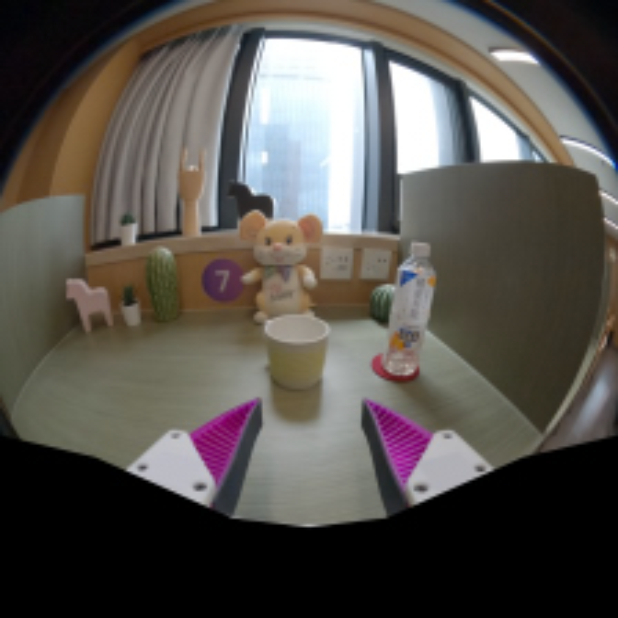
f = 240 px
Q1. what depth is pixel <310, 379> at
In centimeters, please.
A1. 34.4 cm

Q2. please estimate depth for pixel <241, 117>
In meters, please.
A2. 0.830 m

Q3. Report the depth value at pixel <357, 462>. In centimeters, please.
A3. 22.6 cm

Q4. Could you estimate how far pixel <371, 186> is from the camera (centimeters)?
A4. 113.7 cm

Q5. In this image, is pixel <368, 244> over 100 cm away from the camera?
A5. No

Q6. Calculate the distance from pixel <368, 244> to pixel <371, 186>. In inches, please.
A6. 27.8 in

